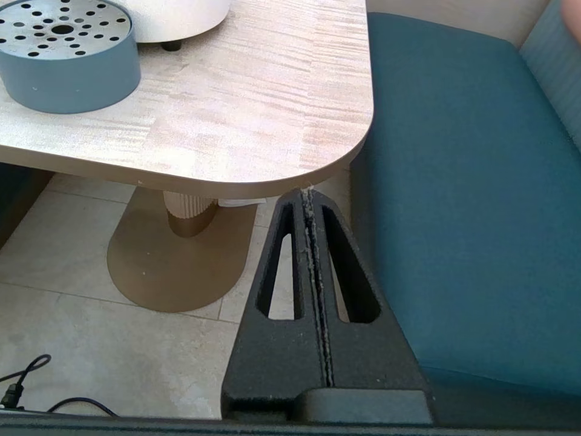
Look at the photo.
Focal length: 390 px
* **depth at the teal bench seat located at x=484, y=212:** 78.8 centimeters
* **the teal bench seat located at x=484, y=212 distance from the point at x=143, y=293:** 82.3 centimeters
* **the point at x=479, y=298 depth estimate:** 66.2 centimeters
* **farther from camera (the point at x=143, y=293 vs the point at x=198, y=114):** The point at x=143, y=293
